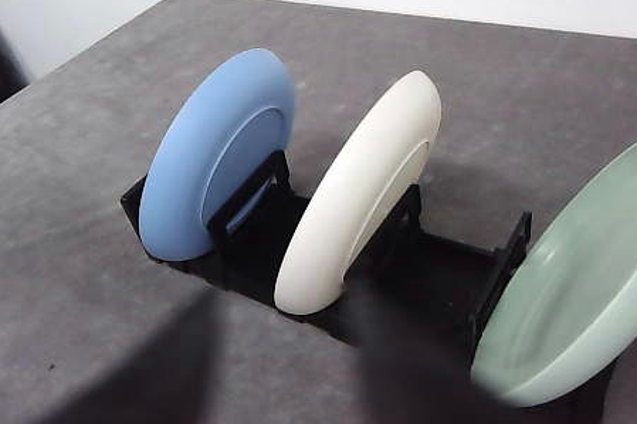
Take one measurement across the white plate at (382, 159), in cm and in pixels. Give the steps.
Real size: about 18.5 cm
Opposite edges: (282, 310), (433, 83)
Size in pixels = sqrt((433 - 282)^2 + (310 - 83)^2) = 273 px
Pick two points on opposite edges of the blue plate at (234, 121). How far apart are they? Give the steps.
Real size: about 18.3 cm
Opposite edges: (145, 247), (280, 63)
Size in pixels = sqrt((280 - 145)^2 + (247 - 63)^2) = 228 px
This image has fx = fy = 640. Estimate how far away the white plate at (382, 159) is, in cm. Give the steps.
Depth = focal length * real size / size in pixels = 640 * 18.5 / 273 = 43.4 cm
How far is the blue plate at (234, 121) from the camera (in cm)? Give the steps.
Depth = focal length * real size / size in pixels = 640 * 18.3 / 228 = 51.4 cm
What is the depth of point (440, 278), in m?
0.52
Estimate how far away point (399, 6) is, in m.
0.89
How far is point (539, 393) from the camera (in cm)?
33.7
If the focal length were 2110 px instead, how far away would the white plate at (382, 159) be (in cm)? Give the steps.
Depth = focal length * real size / size in pixels = 2110 * 18.5 / 273 = 143.0 cm
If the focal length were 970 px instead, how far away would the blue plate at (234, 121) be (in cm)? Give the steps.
Depth = focal length * real size / size in pixels = 970 * 18.3 / 228 = 77.9 cm
